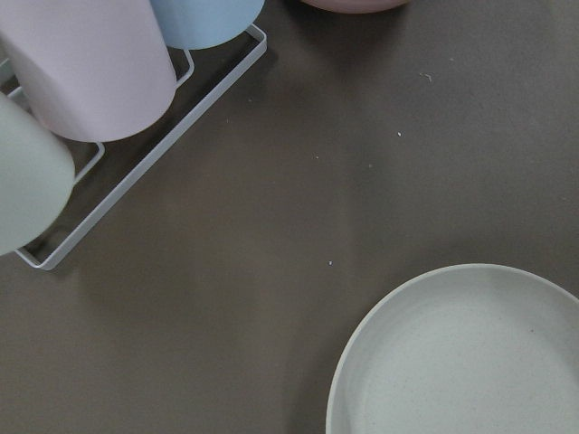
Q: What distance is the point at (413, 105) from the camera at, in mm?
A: 322 millimeters
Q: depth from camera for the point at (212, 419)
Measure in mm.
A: 265 millimeters
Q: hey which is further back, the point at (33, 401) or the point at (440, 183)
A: The point at (440, 183)
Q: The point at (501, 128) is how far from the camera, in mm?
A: 321 millimeters
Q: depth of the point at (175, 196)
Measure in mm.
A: 297 millimeters
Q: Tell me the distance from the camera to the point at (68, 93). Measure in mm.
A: 187 millimeters
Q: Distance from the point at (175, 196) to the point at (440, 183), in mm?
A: 191 millimeters
